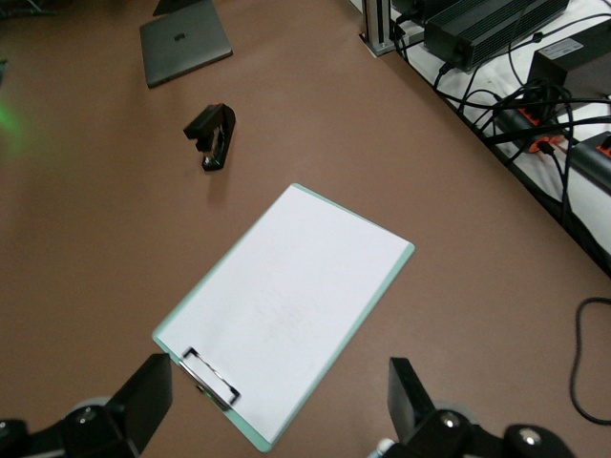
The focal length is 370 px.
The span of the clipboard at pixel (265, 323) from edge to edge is 30.8cm.
